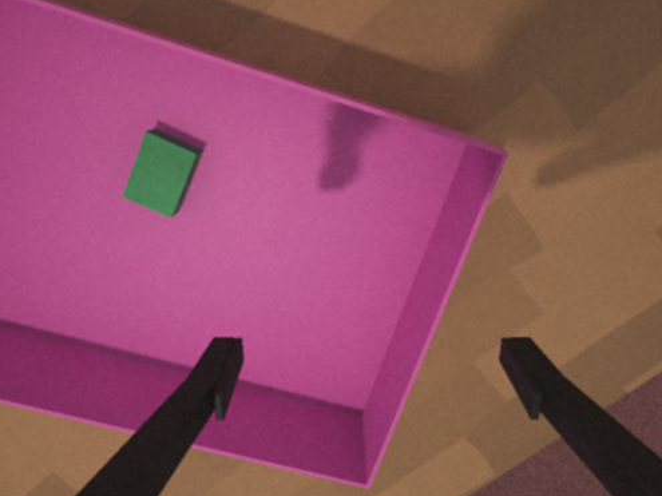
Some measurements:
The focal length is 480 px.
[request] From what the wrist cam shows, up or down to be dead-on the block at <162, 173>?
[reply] up
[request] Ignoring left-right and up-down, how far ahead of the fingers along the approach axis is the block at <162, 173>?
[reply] 11.0 cm
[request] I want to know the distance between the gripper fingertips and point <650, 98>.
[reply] 22.1 cm
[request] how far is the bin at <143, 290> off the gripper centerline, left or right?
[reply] 13.0 cm left
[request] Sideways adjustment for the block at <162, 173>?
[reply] 10.5 cm left
